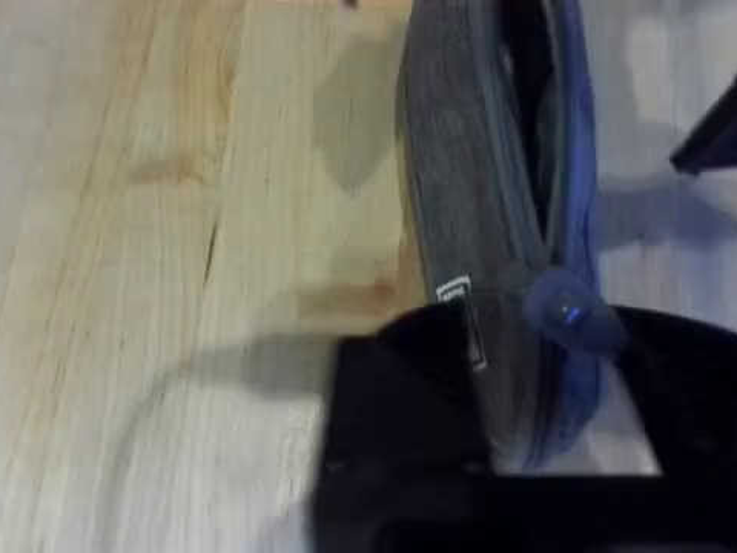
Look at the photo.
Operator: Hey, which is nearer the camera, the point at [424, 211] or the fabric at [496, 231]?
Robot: the fabric at [496, 231]
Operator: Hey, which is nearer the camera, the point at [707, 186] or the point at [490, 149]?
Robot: the point at [490, 149]
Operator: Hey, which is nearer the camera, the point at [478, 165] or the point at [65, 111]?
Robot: the point at [478, 165]
